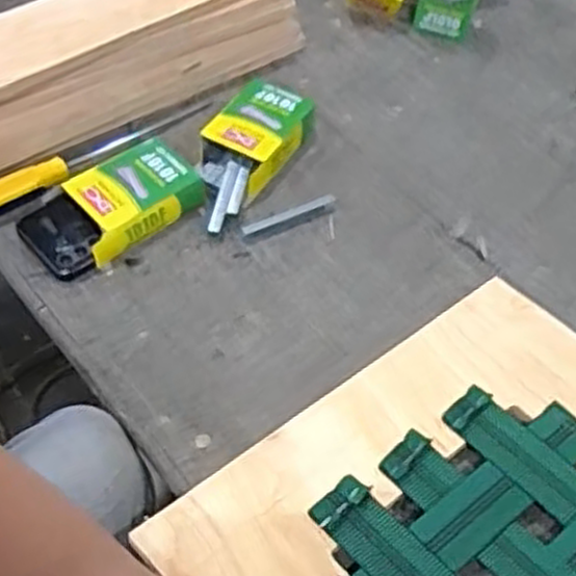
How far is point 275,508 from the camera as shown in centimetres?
58.1

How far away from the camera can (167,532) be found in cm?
55.9

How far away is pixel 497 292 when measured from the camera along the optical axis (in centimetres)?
73.0

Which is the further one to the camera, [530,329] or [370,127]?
[370,127]

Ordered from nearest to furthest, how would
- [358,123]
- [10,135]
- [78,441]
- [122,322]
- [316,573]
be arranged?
[316,573] < [78,441] < [122,322] < [10,135] < [358,123]

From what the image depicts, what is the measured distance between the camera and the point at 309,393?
25.84 inches

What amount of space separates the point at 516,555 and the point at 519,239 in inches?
13.10

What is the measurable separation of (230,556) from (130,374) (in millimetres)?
184

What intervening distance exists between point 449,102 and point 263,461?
50.9 cm

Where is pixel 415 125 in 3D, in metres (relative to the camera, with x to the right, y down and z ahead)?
(0.135, -0.171, 0.905)

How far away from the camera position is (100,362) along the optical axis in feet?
2.20

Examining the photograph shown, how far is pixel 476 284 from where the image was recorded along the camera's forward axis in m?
0.75

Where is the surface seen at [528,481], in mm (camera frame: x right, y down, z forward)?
(181, 146, 610)

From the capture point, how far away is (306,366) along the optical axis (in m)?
0.68

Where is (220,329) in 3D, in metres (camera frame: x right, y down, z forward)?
(-0.059, 0.036, 0.705)

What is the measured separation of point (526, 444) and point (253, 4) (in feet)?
1.78

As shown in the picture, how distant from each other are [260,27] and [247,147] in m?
0.19

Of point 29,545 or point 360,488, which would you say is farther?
point 360,488

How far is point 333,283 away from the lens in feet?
2.45

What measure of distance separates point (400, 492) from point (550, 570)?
116 mm

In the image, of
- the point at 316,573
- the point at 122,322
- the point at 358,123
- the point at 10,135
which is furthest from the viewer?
the point at 358,123

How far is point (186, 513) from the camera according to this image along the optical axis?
573mm

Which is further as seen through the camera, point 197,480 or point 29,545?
point 197,480
